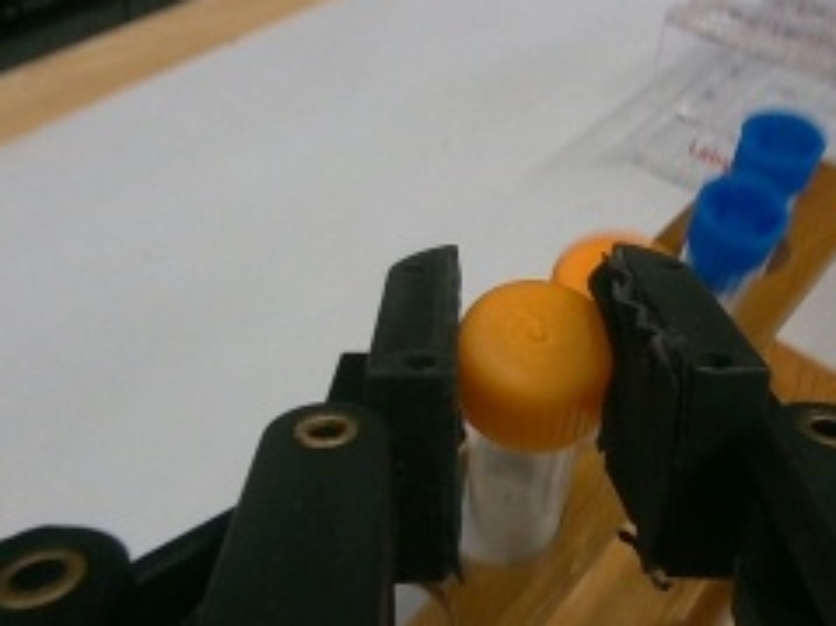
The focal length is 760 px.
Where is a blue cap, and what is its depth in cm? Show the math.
Pixel: (785, 141)
Opposite edges: (743, 133), (816, 165)
Span in pixels = √((816 − 743)² + (165 − 133)²) = 80 px
Physical span ≈ 1.5 cm
Distance = focal length × physical span / span in pixels = 760 × 1.5 / 80 = 14.2 cm
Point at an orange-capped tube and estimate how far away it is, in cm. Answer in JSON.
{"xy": [529, 340], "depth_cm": 8.6}
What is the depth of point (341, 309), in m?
0.280
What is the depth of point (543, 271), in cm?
29.4
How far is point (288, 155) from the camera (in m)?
0.343
